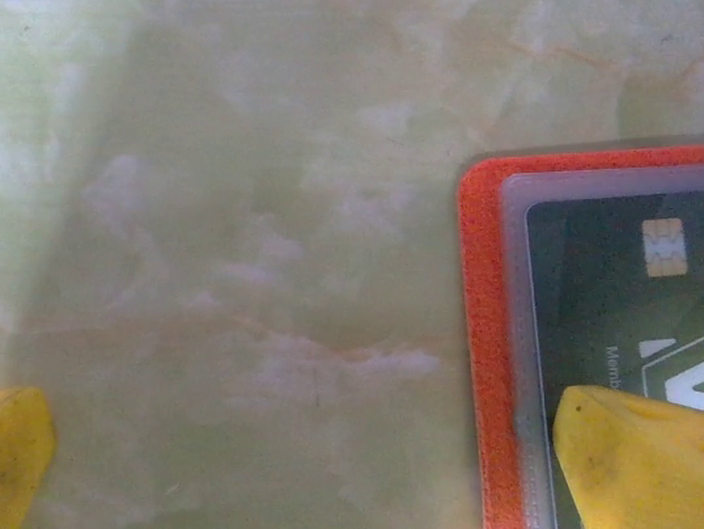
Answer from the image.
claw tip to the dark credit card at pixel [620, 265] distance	7 centimetres
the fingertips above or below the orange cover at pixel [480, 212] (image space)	Below
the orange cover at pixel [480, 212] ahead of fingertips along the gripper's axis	2 centimetres
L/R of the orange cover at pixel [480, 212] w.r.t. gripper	Right
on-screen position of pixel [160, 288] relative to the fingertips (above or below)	Above
